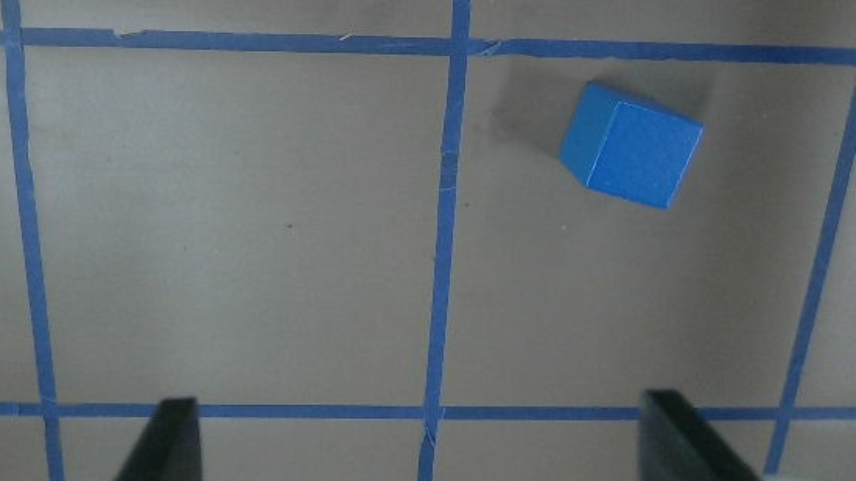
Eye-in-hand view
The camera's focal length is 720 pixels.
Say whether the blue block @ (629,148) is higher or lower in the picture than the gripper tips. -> The blue block @ (629,148) is higher in the picture.
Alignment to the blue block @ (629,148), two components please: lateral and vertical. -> Adjust 12.4 centimeters right and 3.5 centimeters up.
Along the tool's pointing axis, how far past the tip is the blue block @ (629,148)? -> Around 21.5 centimeters forward.
